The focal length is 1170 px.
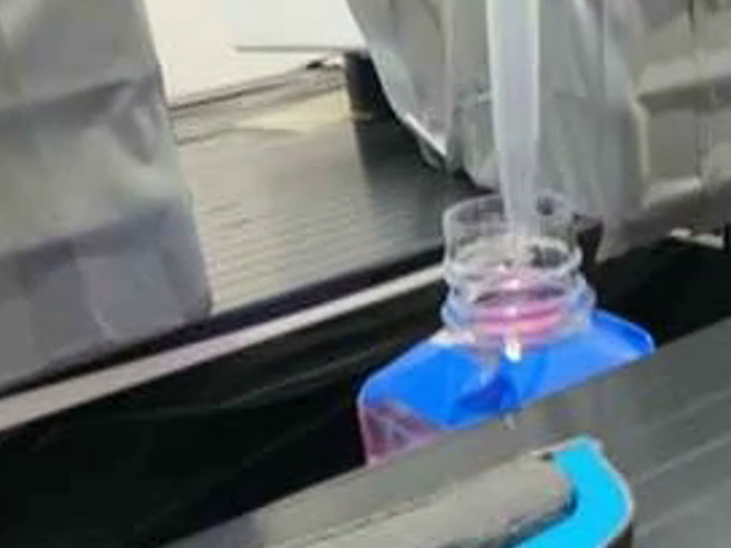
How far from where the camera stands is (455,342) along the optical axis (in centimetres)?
31.3

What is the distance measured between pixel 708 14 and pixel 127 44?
7.46 inches

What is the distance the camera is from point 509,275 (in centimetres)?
30.4

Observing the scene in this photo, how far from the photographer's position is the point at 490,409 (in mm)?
281

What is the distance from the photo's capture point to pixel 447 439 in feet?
0.849

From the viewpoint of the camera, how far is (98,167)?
1.093 ft

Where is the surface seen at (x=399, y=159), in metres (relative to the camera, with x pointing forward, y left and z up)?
(0.552, -0.016, 0.053)

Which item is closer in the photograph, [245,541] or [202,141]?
[245,541]

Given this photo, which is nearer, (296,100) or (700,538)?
(700,538)

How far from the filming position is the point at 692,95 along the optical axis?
1.292 ft

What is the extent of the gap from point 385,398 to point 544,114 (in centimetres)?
13.5

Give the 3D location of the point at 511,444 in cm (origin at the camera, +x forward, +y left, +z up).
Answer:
(24.9, -3.1, -3.7)

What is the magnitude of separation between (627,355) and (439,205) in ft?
0.568

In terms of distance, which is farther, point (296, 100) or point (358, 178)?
point (296, 100)

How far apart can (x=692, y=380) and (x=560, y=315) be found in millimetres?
45

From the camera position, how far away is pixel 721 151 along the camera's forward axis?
1.338ft

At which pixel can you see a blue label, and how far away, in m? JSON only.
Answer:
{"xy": [509, 350], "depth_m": 0.301}

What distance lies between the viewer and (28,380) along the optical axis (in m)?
0.334
